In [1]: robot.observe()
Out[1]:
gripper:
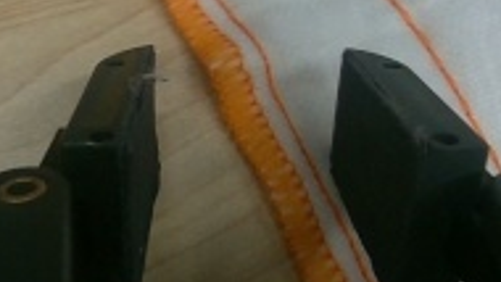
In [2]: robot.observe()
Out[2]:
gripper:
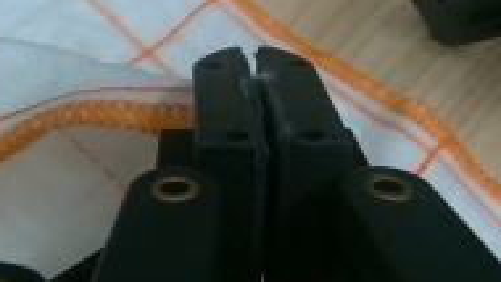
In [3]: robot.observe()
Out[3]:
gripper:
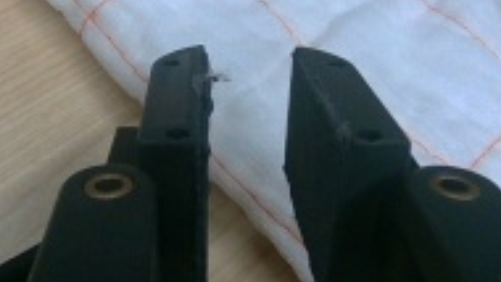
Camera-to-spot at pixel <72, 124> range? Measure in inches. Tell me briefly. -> Maybe 5.8 inches.
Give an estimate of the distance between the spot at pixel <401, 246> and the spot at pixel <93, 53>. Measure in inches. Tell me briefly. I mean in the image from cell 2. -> 6.1 inches
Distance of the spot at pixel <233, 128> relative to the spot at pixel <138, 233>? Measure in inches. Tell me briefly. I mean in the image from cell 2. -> Around 1.0 inches, point to point.
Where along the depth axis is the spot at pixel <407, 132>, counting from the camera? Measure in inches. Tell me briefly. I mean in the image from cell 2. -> 7.6 inches from the camera.
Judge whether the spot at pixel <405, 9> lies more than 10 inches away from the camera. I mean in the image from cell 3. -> No
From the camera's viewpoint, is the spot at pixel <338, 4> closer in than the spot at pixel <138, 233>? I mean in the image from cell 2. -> No
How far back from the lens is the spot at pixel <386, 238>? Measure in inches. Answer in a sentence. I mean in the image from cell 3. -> The spot at pixel <386, 238> sits about 3.2 inches away.
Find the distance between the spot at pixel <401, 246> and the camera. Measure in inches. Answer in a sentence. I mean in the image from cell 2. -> It's 2.5 inches away.
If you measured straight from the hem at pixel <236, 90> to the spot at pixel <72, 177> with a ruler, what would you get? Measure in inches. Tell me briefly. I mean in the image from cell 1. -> About 2.0 inches apart.
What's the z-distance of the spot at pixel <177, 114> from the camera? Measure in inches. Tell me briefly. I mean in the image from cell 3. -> Maybe 3.2 inches.
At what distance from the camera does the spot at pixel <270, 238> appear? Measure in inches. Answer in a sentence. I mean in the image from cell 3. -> It's about 5.6 inches away.
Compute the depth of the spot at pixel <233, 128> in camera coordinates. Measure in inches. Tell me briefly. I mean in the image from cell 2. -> Looks like 3.3 inches.
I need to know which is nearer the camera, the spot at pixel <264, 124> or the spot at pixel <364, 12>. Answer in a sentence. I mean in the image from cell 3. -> The spot at pixel <264, 124> is nearer.
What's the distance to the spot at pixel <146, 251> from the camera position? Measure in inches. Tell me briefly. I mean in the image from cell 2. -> 2.4 inches from the camera.
